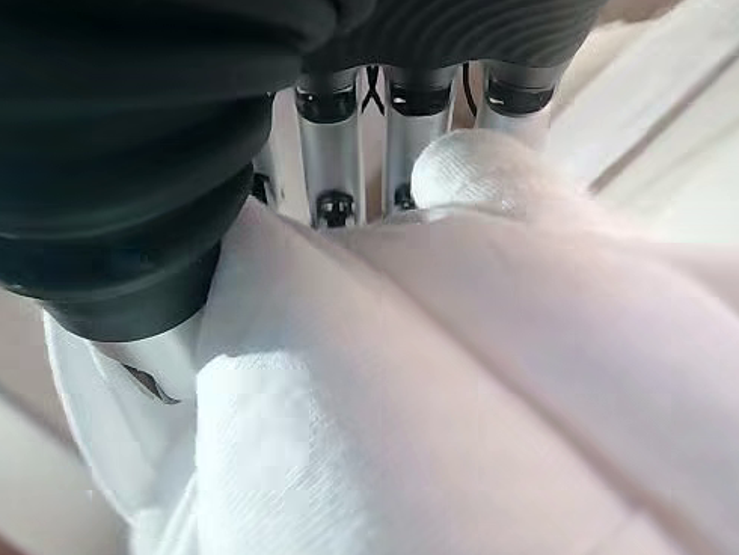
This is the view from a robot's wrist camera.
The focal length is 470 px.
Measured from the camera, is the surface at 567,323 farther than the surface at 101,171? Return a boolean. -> true
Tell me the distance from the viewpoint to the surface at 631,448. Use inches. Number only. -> 3.5
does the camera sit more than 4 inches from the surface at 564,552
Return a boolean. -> false
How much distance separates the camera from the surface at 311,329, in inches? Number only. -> 3.0
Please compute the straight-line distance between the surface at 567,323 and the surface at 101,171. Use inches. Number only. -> 3.4
